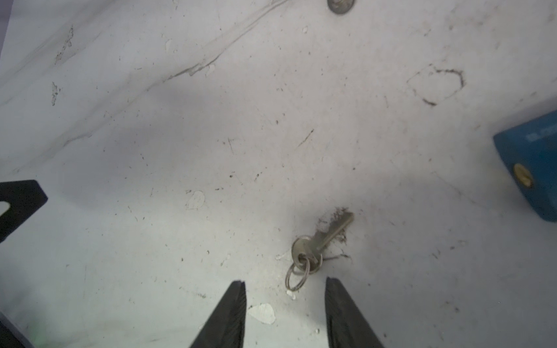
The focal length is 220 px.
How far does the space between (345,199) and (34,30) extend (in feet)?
1.434

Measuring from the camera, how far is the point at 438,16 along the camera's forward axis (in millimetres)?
111

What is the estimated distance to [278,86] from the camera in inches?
5.72

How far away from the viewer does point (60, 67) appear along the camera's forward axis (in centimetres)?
25.6

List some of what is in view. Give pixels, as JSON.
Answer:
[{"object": "ring", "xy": [307, 271]}]

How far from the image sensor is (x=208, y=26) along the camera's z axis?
17.3 centimetres

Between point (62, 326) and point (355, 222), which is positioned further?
point (62, 326)

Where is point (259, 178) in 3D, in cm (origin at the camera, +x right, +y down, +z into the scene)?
(-1.3, 0.2, 14.6)

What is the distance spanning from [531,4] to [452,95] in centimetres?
5.0

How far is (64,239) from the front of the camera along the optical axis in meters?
0.225

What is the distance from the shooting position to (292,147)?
0.139 metres

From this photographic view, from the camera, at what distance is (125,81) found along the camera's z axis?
0.208 metres

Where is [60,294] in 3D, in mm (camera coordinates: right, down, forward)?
(-208, 107, 220)

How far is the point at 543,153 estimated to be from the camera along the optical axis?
0.083m

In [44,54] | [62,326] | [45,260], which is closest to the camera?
[62,326]

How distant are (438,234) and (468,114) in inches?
2.23

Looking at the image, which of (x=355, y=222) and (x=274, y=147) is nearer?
(x=355, y=222)

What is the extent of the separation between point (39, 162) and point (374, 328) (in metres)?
0.361
